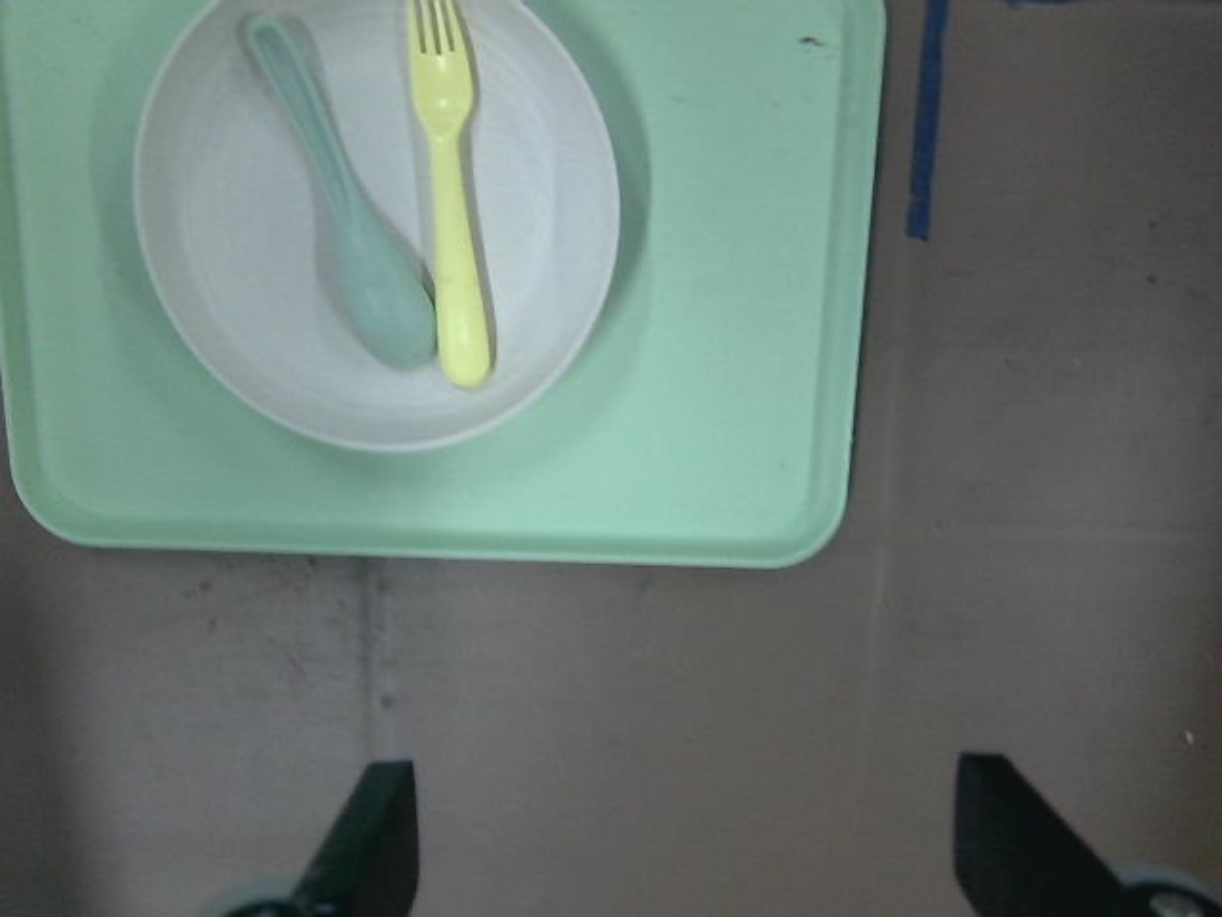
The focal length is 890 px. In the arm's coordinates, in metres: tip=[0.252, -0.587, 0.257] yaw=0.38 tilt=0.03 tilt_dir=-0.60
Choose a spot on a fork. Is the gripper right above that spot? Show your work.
Fork: pixel (443, 85)
Spot straight below the gripper: (634, 514)
Gap right in the image ≈ -0.074 m
Gap up in the image ≈ 0.186 m
Image right, in the arm's axes = (cos(yaw), sin(yaw)) = (cos(0.38), sin(0.38)) = (0.929, 0.371)
Image up, in the arm's axes = (-sin(yaw), cos(yaw)) = (-0.371, 0.929)
Move = gap right * image right + gap up * image up = -0.074 * (0.929, 0.371) + 0.186 * (-0.371, 0.929) = (-0.138, 0.145) m
New position = tip + move = (0.252, -0.587) + (-0.138, 0.145) = (0.114, -0.442) m
Distance to move = sqrt((-0.138)^2 + 0.145^2) = 0.200 m
Lined up (within 0.02 m)? 0.200 >= 0.02, so no
